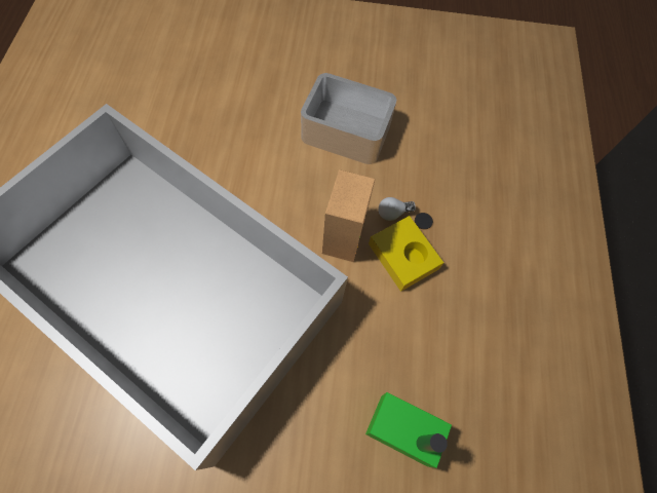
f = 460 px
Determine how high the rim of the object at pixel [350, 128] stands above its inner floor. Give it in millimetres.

40

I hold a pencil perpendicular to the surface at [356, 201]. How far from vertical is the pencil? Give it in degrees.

0

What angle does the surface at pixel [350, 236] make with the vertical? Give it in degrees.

0

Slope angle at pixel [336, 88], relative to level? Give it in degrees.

90

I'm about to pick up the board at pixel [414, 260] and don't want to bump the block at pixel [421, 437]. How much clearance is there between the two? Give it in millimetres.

107

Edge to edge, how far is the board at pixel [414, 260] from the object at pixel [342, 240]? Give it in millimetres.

10

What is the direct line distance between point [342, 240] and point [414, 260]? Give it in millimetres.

92

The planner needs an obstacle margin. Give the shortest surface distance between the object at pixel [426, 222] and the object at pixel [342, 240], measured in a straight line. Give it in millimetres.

57

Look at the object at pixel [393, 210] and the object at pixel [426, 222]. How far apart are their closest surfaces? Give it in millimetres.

8

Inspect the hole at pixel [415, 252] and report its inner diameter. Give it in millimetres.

25

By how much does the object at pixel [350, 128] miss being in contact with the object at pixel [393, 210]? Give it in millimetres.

56

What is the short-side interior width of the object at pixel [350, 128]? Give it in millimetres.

61

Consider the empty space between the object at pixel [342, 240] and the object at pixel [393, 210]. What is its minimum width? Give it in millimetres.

17

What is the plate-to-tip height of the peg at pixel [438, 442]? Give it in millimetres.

47

